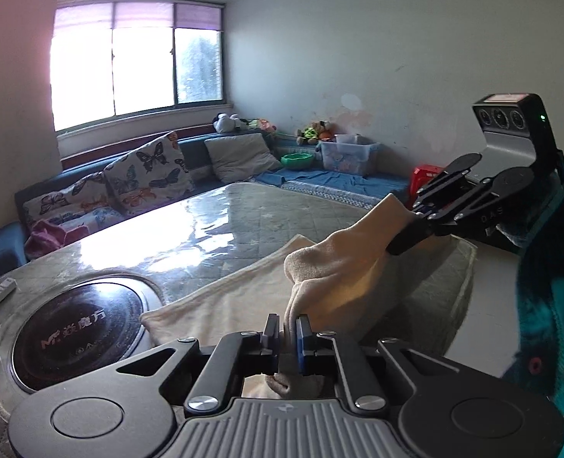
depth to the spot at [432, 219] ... 0.21m
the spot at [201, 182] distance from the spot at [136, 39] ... 1.86m
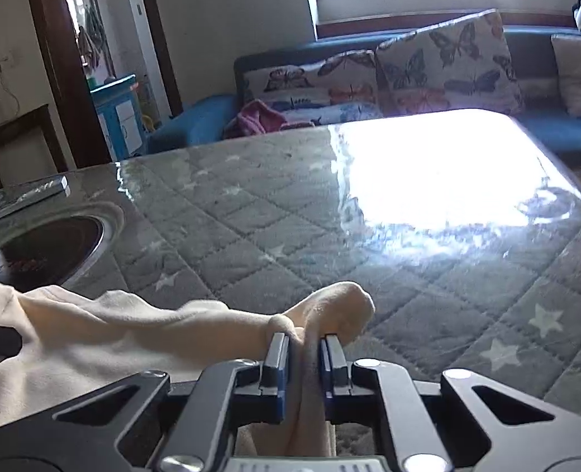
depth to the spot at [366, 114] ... 1.68m
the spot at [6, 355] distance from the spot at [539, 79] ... 2.18m
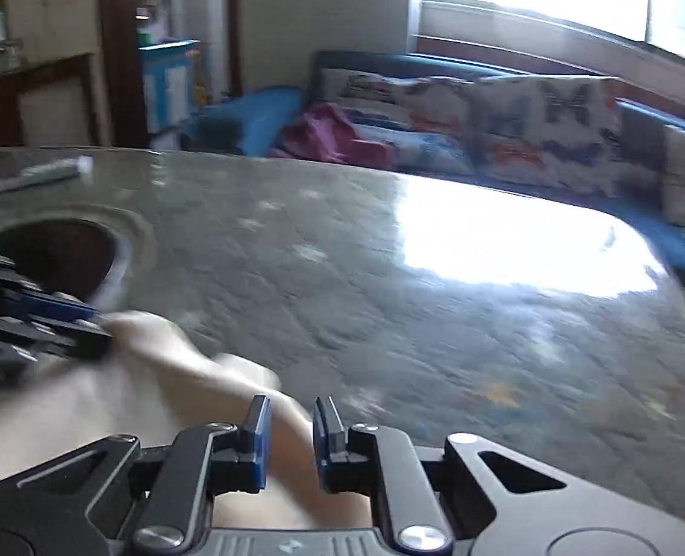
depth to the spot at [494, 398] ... 0.24m
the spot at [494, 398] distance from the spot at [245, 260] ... 0.21m
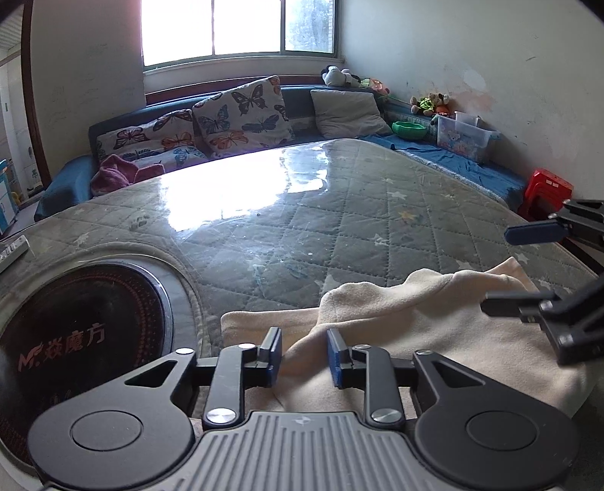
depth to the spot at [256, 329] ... 0.17m
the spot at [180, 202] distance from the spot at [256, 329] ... 0.27m
